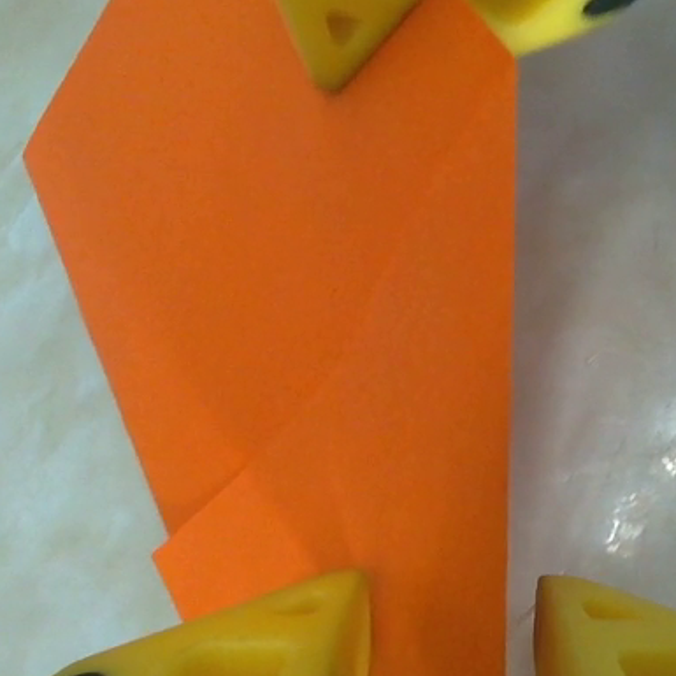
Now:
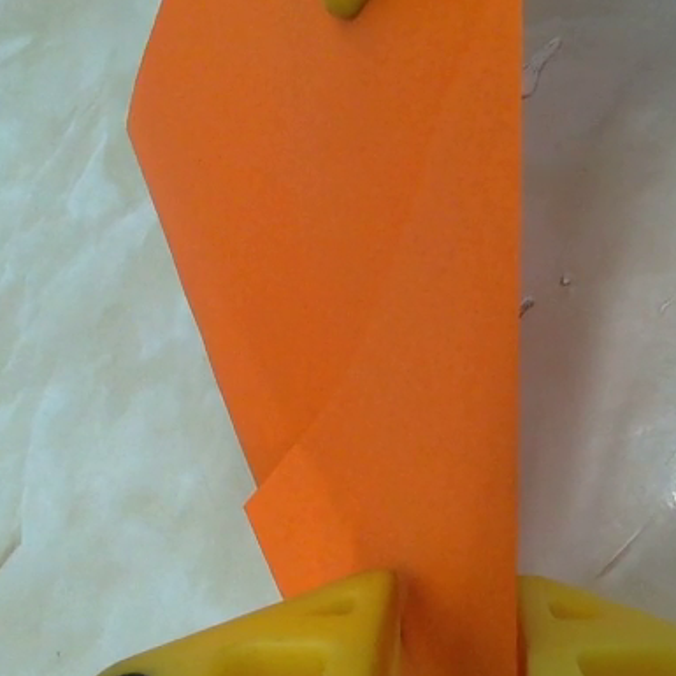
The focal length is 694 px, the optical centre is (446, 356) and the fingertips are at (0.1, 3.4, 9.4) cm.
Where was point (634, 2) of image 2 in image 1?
[569, 79]
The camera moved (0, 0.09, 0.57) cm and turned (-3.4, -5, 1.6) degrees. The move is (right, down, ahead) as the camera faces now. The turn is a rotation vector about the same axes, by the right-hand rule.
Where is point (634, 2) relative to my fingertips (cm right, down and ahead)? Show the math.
In image 1: (569, 79)
Lens distortion: small
With the camera's turn undone = (569, 79) rotated by (3.4, 5, -1.6) degrees = (628, 20)
Parallax in y = 20 − 2 = 18 px
Pixels from centre = 20 − 356 = -336 px
Depth = (focal length × move down − pixels from centre × move ahead) ÷ parallax = (694 × 0.09 − (-336) × 0.57) ÷ 18 = (62.46 − (-191.52)) ÷ 18 = 253.98 ÷ 18 = 14.1 cm
Right of the camera = (x − centre x) × depth ÷ focal length = (634 − 446) × 14.1 ÷ 694 = 3.8 cm
Down from the camera = (y − centre y) × depth ÷ focal length = (2 − 356) × 14.1 ÷ 694 = -7.2 cm
Offset = (right, down, depth) − fingertips = (3.8, -7.2, 14.1) − (0.1, 3.4, 9.4) = (3.7, -10.6, 4.7) cm
If I closed now, would that point be between the fingertips? no
